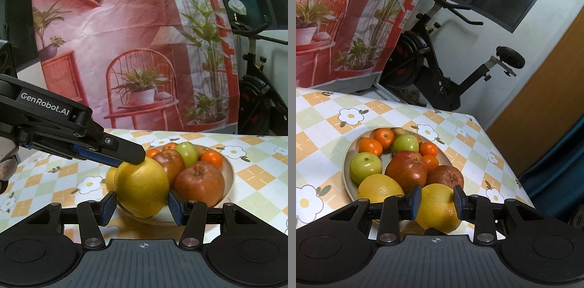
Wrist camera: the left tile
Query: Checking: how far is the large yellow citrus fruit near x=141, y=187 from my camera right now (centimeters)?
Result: 12.3
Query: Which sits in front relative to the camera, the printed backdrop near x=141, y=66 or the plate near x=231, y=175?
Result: plate
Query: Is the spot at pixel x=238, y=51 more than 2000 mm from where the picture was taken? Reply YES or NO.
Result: NO
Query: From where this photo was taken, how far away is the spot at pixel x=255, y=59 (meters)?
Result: 0.866
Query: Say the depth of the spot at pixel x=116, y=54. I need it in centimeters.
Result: 80.2
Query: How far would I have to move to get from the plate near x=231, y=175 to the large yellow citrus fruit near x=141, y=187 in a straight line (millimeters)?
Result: 159
